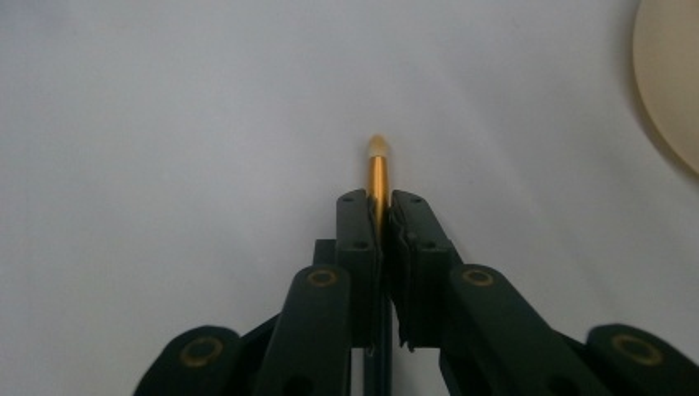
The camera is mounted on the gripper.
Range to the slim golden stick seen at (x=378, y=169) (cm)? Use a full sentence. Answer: From where the picture was taken, the slim golden stick seen at (x=378, y=169) is about 11.1cm away.
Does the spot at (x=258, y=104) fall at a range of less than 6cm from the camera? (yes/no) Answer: no
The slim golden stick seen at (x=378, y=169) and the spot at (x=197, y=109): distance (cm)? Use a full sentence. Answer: The slim golden stick seen at (x=378, y=169) and the spot at (x=197, y=109) are 6.3cm apart.
